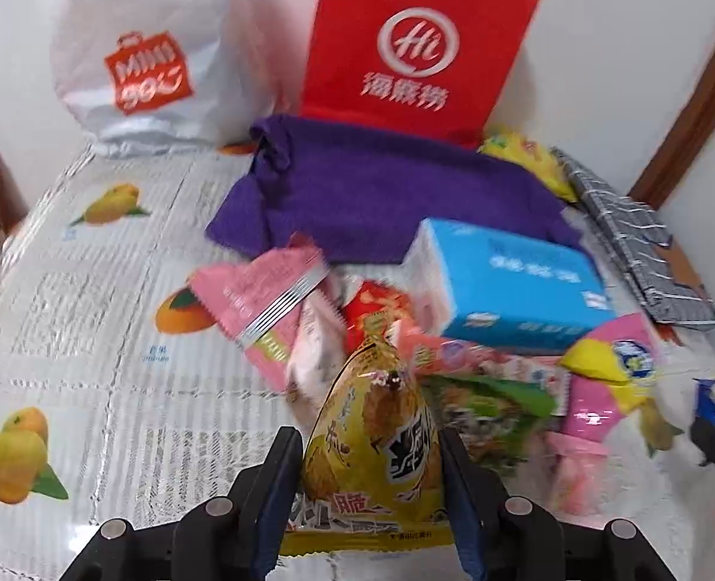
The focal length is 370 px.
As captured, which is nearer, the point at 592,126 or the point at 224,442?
the point at 224,442

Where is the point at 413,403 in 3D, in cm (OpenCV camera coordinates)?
(1.4, 2.8, 8.9)

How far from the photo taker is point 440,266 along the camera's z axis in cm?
21.6

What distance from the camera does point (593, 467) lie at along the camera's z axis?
6.78 inches

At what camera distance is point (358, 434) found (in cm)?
8.6

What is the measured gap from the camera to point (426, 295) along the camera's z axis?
0.233 metres

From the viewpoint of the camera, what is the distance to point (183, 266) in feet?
0.820

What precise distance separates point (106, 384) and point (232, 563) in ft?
0.570

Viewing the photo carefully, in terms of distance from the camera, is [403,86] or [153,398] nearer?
[153,398]

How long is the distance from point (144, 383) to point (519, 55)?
0.592 metres

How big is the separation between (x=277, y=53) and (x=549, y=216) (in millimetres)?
399

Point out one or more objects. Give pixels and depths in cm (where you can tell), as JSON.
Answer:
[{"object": "orange logo", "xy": [147, 61]}, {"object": "green printed bag", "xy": [483, 413], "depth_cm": 15.8}, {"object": "ribbed silver seal", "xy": [285, 308], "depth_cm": 19.3}, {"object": "rumpled purple towel", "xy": [373, 197], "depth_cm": 35.3}, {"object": "light blue rectangular carton", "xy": [510, 288], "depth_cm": 21.4}, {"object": "fruit-printed white tablecloth", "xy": [75, 310], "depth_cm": 20.4}]

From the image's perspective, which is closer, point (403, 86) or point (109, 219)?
point (109, 219)

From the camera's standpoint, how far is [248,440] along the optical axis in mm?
176

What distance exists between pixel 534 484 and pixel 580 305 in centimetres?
12.6

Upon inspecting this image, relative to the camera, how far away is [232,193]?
0.834 ft

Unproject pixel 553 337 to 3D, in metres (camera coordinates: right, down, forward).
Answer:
(0.131, 0.028, 0.219)

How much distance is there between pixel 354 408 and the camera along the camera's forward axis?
8.8 cm
